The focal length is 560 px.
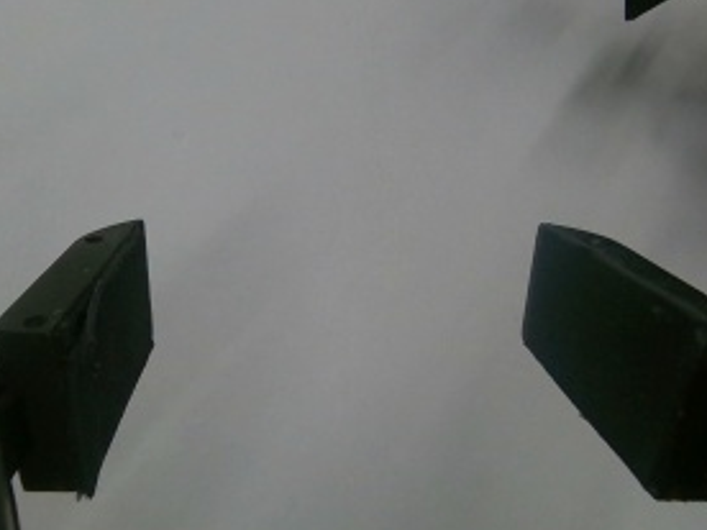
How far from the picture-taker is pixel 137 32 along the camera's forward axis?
0.226 meters

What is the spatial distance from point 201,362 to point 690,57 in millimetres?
339

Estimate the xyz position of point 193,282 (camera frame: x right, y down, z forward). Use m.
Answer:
(-0.055, 0.006, 0.185)

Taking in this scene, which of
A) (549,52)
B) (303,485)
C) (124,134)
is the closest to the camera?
(303,485)

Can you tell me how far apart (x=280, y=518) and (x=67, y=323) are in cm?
12.0

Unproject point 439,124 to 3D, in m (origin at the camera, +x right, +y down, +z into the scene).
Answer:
(0.038, -0.065, 0.260)

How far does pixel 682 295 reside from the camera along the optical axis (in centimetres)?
8.0

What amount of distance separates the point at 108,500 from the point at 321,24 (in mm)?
222

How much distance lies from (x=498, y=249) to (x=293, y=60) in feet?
0.401

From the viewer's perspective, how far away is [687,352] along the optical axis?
0.076m

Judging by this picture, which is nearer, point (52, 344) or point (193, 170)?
point (52, 344)

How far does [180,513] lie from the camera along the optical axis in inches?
6.05

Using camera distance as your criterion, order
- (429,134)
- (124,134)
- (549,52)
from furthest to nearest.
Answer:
(549,52)
(429,134)
(124,134)

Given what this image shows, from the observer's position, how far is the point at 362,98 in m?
0.251

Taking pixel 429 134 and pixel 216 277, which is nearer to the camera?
pixel 216 277

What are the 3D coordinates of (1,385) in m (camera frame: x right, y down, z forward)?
(-0.044, 0.015, 0.065)

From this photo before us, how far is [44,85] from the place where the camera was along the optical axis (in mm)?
199

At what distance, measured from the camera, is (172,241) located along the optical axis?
0.189m

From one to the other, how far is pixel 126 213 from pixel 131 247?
111 millimetres

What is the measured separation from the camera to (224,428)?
168 millimetres

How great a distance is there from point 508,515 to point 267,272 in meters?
0.112

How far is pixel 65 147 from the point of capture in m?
0.191
